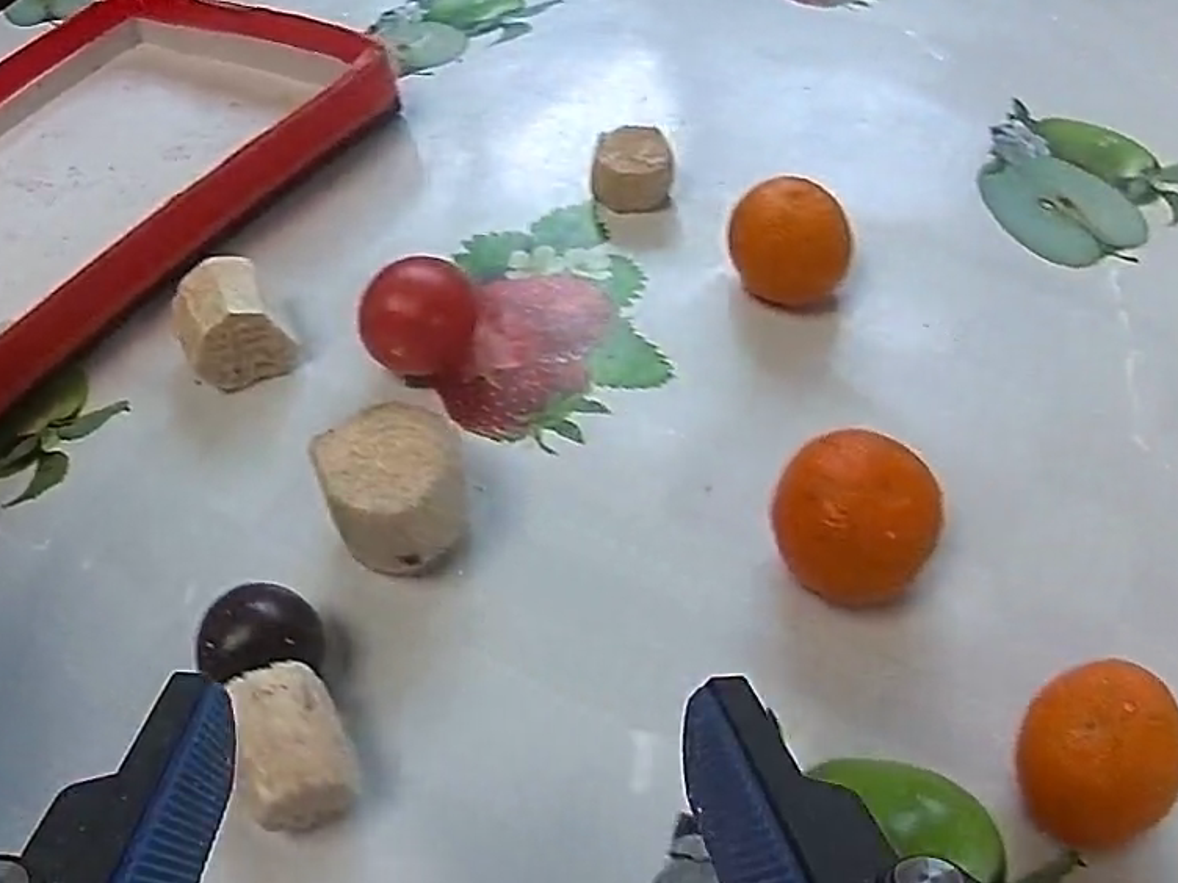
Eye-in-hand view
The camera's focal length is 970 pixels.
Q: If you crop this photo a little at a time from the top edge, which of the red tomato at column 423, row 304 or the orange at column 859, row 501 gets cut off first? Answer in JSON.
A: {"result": "the red tomato"}
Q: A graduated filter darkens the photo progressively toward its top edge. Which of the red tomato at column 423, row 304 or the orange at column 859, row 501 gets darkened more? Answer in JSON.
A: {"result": "the red tomato"}
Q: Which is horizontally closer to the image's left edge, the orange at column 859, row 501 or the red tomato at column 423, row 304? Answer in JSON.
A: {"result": "the red tomato"}
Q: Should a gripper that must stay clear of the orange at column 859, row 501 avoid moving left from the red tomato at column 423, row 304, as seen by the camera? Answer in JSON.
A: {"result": "no"}
